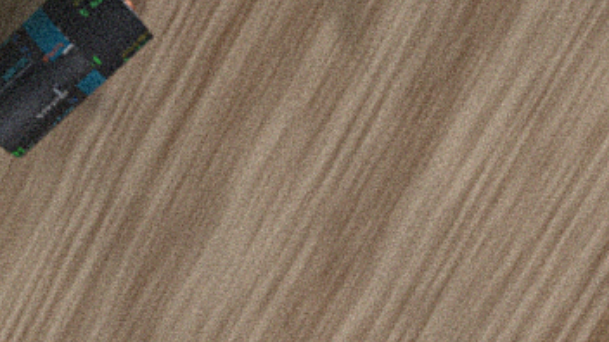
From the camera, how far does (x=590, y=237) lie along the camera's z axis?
278 millimetres

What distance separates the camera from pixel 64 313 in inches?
9.61

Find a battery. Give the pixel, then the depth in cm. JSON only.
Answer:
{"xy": [52, 61], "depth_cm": 20.7}

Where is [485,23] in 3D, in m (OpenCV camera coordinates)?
(0.054, -0.045, 0.258)

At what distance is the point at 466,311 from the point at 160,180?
110 millimetres

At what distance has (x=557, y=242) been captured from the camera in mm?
276

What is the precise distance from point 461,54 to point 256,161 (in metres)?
0.070

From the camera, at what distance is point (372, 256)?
26.3cm

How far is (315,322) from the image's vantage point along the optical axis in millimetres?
263

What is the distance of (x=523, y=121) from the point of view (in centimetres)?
26.6

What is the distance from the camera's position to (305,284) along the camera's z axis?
0.260 m

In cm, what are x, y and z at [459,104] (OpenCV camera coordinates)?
(4.7, -2.0, 26.1)

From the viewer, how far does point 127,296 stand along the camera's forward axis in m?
0.247
